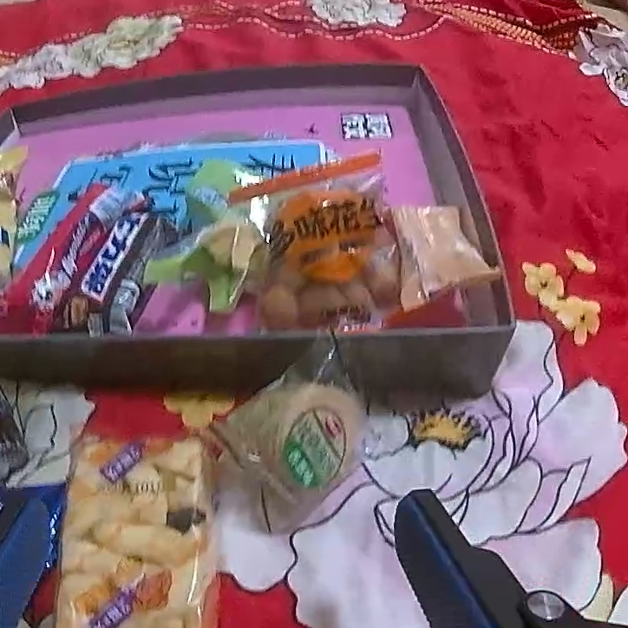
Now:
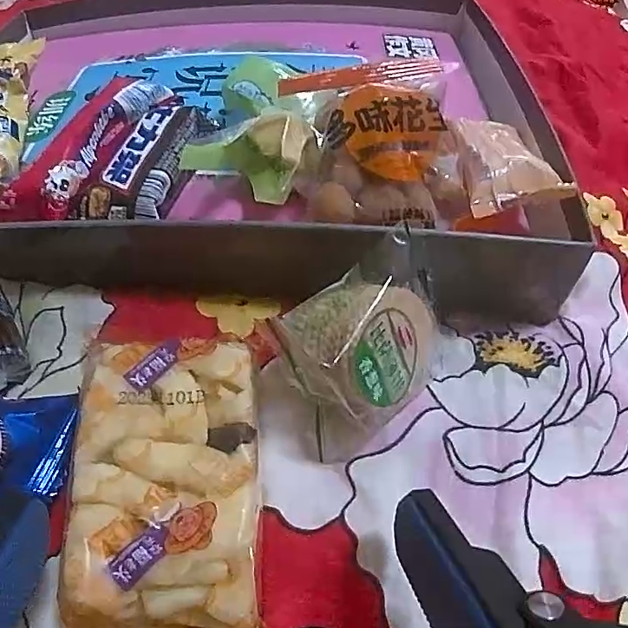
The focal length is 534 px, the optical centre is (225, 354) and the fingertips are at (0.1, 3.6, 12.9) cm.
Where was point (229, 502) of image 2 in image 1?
[182, 571]
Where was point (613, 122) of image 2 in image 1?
[560, 182]
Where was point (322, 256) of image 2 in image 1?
[268, 355]
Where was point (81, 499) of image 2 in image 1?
[68, 569]
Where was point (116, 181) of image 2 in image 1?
[92, 292]
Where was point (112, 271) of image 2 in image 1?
[93, 372]
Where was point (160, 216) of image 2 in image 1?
[131, 324]
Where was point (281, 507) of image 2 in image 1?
[234, 572]
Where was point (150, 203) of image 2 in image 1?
[122, 312]
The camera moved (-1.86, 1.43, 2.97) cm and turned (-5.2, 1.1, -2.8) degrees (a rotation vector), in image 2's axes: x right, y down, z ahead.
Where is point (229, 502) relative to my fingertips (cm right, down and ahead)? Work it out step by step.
In image 1: (182, 571)
Lens distortion: noticeable, but triangulation still works here
Corrected for the turn = (182, 571) rotated by (5.2, -1.1, 2.8) degrees = (164, 514)
Parallax in x = 164 - 229 = -65 px
Pixels from centre = 164 - 225 = -61 px
Depth = (focal length * move right - pixels from centre * move ahead) / parallax = (534 * (-1.86) - (-61) * 2.97) / (-65) = (-993.24 - (-181.17)) / (-65) = -812.07 / (-65) = 12.5 cm
Right of the camera = (x - centre x) * depth / focal length = (229 - 225) * 12.5 / 534 = 0.1 cm
Down from the camera = (y - centre y) * depth / focal length = (502 - 354) * 12.5 / 534 = 3.5 cm
Offset = (right, down, depth) - fingertips = (0.1, 3.5, 12.5) - (0.1, 3.6, 12.9) = (0.0, -0.1, -0.4) cm
Is that point where the fingertips would close? yes
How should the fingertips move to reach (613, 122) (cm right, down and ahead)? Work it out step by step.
In image 1: (560, 182)
Lens distortion: too large to triangulate
Depth by eye ≈ 20.1 cm
Right of the camera ≈ 20.0 cm
Down from the camera ≈ -12.0 cm
Offset = (right, down, depth) - fingertips = (20.0, -12.0, 20.1) - (0.1, 3.6, 12.9) = (19.9, -15.6, 7.2) cm
Is that point where the fingertips would close? no
